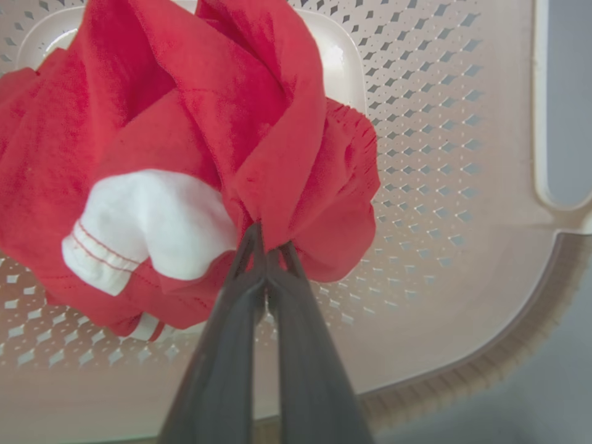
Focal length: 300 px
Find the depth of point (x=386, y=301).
18.2 cm
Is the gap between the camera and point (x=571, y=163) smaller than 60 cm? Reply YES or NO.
YES
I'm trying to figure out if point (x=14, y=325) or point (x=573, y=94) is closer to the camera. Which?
Point (x=14, y=325)
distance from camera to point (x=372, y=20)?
21.8 cm
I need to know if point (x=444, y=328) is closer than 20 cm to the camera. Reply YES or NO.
YES
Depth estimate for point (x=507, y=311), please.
14.1 cm
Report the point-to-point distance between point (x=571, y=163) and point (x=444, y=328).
30.1 cm
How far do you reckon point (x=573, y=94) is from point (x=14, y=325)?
49.4 cm
